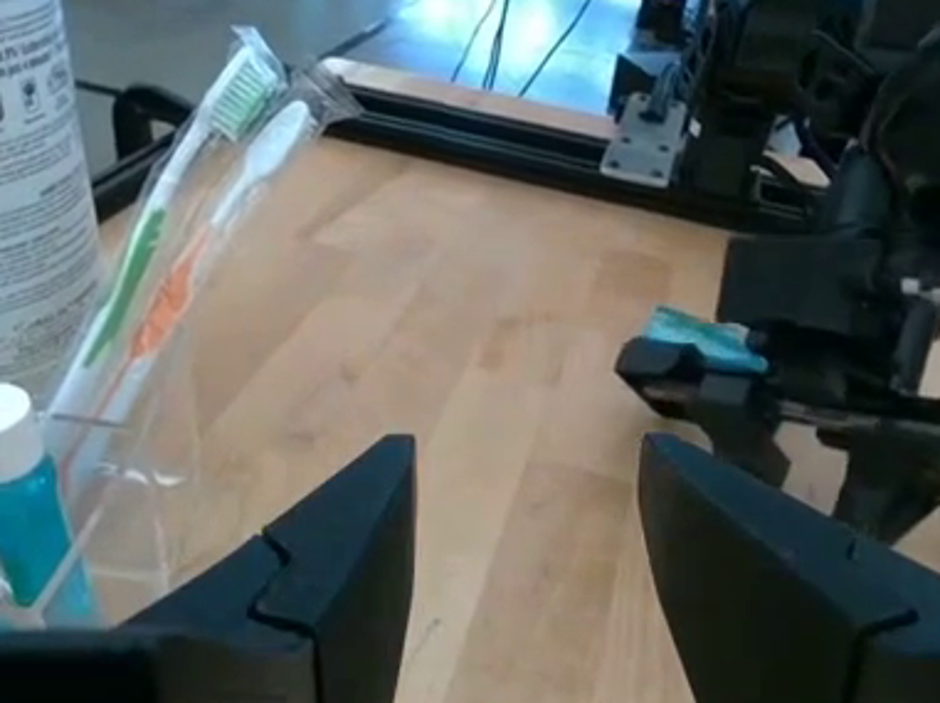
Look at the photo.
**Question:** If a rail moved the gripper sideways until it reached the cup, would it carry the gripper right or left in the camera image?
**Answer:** left

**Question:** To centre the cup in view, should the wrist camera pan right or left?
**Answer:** left

